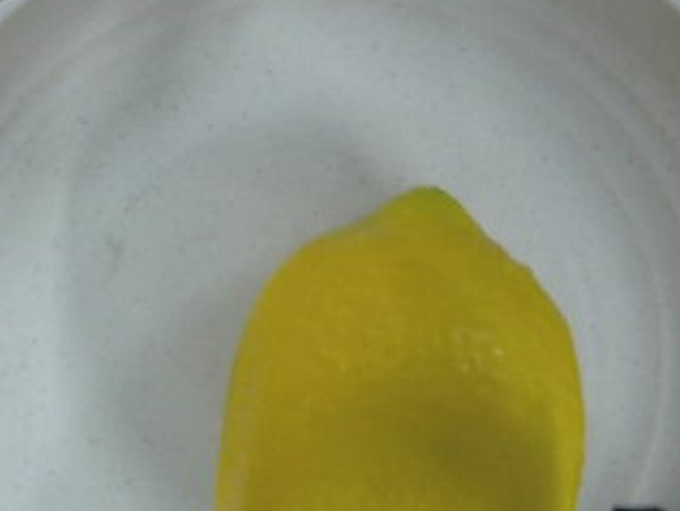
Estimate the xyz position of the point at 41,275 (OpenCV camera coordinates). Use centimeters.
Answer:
(-6.0, 0.4, 19.9)

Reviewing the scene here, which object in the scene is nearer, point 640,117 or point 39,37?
point 39,37

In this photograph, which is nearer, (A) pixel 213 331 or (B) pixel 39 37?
(B) pixel 39 37

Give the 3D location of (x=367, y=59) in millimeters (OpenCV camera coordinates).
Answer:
(6, -39, 200)

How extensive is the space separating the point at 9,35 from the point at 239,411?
8.0 centimetres

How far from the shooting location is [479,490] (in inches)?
6.43

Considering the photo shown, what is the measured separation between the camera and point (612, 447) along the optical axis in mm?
225

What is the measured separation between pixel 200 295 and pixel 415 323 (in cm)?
5.7

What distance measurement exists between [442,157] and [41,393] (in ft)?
0.315

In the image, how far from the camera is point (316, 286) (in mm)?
180

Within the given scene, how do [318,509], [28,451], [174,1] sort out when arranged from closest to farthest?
[318,509] < [174,1] < [28,451]

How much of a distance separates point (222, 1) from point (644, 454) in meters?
0.131

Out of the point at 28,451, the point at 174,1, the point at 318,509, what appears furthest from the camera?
the point at 28,451

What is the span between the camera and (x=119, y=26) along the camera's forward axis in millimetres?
184

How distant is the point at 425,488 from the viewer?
6.39 inches

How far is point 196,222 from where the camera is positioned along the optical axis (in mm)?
202

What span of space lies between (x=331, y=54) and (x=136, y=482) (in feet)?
0.322

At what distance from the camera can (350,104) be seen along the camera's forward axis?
202mm

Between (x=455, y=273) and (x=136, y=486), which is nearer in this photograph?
(x=455, y=273)

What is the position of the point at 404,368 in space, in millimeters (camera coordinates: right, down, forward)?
(10, 18, 165)

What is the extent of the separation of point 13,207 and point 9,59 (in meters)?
0.032

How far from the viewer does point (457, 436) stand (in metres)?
0.163

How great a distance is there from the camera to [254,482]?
6.79 inches
